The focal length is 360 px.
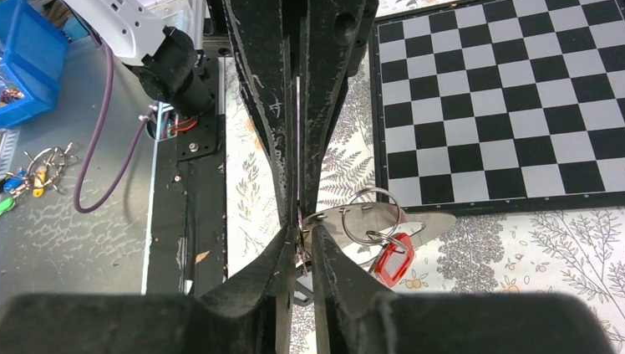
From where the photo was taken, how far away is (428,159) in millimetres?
434

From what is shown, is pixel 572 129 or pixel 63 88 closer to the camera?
pixel 572 129

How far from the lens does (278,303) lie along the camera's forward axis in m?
0.086

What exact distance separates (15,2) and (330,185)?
0.743 m

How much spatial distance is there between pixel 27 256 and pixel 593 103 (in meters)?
0.830

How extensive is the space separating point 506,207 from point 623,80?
0.198 m

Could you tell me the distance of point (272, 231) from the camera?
47.4cm

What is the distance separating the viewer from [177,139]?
1.903 feet

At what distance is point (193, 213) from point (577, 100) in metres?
0.504

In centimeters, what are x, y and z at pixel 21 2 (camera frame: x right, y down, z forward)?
(-57.2, -34.1, 70.1)

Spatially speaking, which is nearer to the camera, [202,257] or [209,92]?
[202,257]

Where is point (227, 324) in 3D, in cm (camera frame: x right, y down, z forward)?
(-1.0, 1.8, 4.2)

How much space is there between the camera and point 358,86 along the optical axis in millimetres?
530

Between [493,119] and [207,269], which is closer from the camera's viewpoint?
[493,119]

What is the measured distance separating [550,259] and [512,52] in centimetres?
25.8

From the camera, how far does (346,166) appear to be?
1.586ft

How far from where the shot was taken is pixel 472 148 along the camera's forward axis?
42.4 cm

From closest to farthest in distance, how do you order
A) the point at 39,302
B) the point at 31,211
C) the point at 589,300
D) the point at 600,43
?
the point at 39,302, the point at 589,300, the point at 600,43, the point at 31,211

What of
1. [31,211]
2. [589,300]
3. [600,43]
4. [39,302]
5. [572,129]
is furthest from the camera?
[31,211]

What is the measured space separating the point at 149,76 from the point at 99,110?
280 millimetres

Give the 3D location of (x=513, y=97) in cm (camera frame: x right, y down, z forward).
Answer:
(23.9, -9.4, 43.6)

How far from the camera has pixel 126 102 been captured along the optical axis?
0.661 m

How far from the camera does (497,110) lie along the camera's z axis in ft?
1.426
